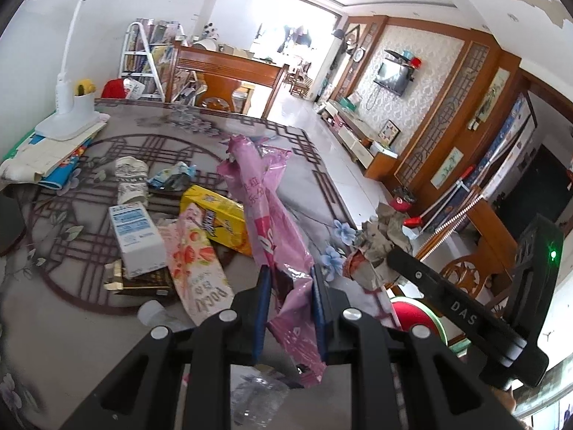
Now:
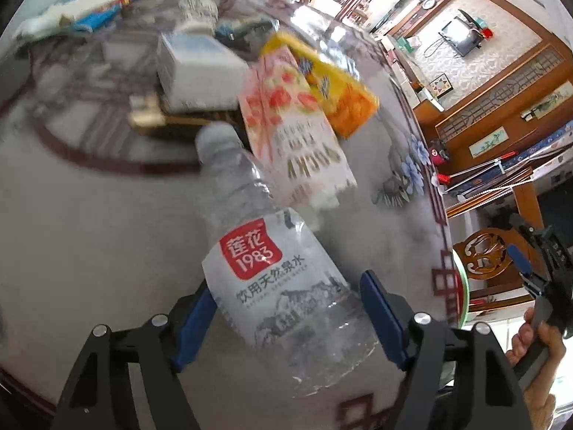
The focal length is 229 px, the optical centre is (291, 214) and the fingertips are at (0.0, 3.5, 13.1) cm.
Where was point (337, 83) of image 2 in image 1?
[236, 222]
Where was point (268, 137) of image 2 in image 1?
[186, 283]
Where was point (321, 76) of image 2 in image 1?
[224, 220]
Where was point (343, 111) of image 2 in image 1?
[247, 240]
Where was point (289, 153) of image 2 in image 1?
[195, 297]
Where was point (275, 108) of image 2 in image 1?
[186, 263]
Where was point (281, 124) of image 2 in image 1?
[190, 277]
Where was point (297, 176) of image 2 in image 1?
[202, 311]
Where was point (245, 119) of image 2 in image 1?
[172, 273]
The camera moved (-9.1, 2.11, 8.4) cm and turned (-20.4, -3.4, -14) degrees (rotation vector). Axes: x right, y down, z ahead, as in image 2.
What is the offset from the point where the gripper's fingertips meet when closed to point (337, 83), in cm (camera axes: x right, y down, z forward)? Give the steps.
Match in image 1: (236, 222)
Lens distortion: too large to triangulate
Depth ≈ 19.7 cm
Right of the camera ≈ 4.5 cm
Down from the camera ≈ -13.0 cm
Offset = (right, down, depth) − fingertips = (4.5, -13.0, 19.7) − (0.0, 3.5, 13.1) = (4.5, -16.5, 6.6) cm
Would closing now pinch that exact spot? no
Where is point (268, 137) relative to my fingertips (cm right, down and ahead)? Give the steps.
Match in image 1: (186, 283)
Lens distortion: too large to triangulate
Depth ≈ 15.7 cm
Right of the camera ≈ -1.6 cm
Down from the camera ≈ -5.5 cm
Offset = (right, down, depth) − fingertips = (-1.6, -5.5, 15.7) − (0.0, 3.5, 13.1) = (-1.6, -9.0, 2.6) cm
Would closing now pinch that exact spot? no
